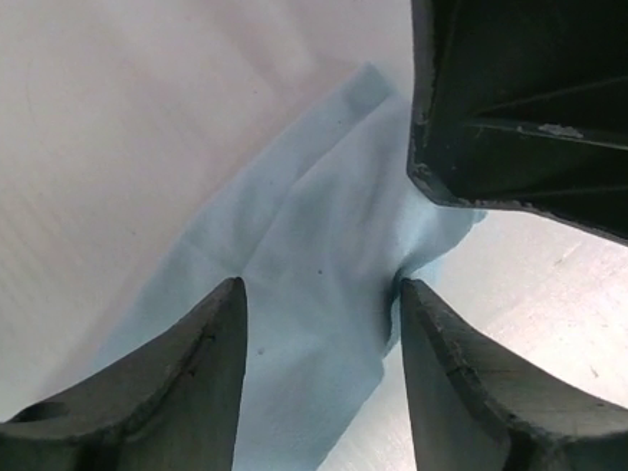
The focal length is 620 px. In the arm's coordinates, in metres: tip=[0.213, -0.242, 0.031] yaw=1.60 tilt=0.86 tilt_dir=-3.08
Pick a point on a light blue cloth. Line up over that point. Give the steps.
Light blue cloth: at (319, 226)
Going straight down, the gripper lands at: (325, 287)
Offset right in the image ≈ -0.002 m
Offset up in the image ≈ 0.016 m
Image right, in the arm's axes = (cos(yaw), sin(yaw)) = (cos(1.60), sin(1.60)) = (-0.029, 1.000)
Image up, in the arm's axes = (-sin(yaw), cos(yaw)) = (-1.000, -0.029)
Move = offset right × image right + offset up × image up = -0.002 × (-0.029, 1.000) + 0.016 × (-1.000, -0.029) = (-0.016, -0.002) m
Target = tip + move = (0.213, -0.242) + (-0.016, -0.002) = (0.197, -0.244) m
Length of the move = √((-0.016)² + (-0.002)²) = 0.016 m
Lined up before moving (within 0.02 m)? 0.016 < 0.02, so yes
